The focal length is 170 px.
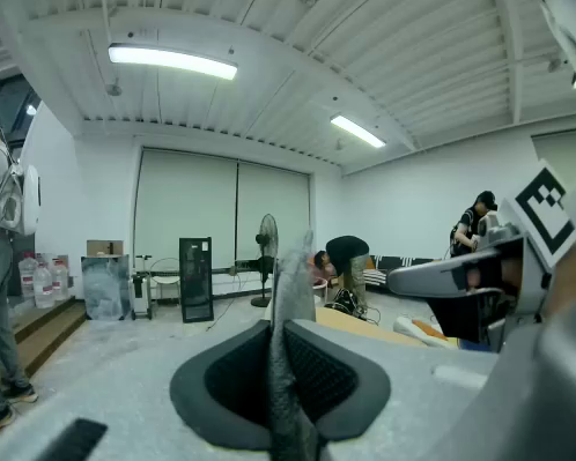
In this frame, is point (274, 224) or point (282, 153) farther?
point (282, 153)

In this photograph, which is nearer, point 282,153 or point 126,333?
point 126,333

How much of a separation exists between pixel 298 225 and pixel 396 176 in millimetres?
2388

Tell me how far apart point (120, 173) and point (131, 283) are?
1.733m

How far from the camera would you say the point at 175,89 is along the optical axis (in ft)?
5.278

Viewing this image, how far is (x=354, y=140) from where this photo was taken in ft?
10.208

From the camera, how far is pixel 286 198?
3.819 metres

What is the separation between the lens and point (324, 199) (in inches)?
162.27

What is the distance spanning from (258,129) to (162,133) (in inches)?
64.70

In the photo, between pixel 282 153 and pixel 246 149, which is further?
pixel 282 153

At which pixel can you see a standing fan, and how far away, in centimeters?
(268, 238), 274.4 centimeters

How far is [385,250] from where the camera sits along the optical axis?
11.668 ft

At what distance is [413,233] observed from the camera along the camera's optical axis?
10.102 ft

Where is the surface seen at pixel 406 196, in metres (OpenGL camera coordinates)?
(2.413, 0.682, -3.194)

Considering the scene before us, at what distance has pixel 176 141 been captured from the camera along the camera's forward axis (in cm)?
242.2

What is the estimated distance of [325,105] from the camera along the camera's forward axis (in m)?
2.198

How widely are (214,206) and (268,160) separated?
4.651 feet

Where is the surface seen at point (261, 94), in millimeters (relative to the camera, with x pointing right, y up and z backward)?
(-313, 1815, -1956)
